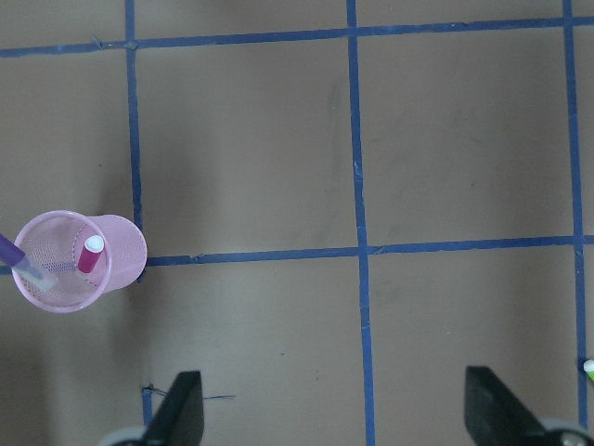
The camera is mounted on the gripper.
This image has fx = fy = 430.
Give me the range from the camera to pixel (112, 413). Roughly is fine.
48 cm
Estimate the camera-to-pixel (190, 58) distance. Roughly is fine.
47 cm
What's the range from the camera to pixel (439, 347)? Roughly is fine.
48 cm
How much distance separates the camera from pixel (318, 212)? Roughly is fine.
48 cm
